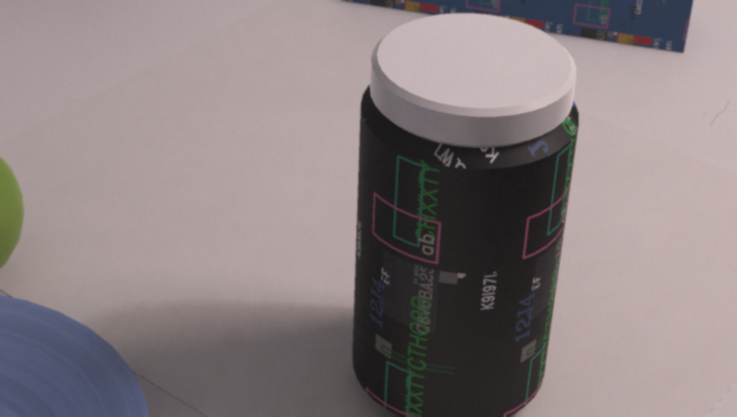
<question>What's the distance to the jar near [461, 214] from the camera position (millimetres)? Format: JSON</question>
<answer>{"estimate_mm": 470}</answer>
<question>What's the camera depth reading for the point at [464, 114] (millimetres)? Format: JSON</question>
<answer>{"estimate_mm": 452}</answer>
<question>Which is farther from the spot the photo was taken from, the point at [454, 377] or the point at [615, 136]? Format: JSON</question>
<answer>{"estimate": "point at [615, 136]"}</answer>
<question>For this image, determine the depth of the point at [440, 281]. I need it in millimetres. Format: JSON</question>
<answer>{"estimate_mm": 488}</answer>
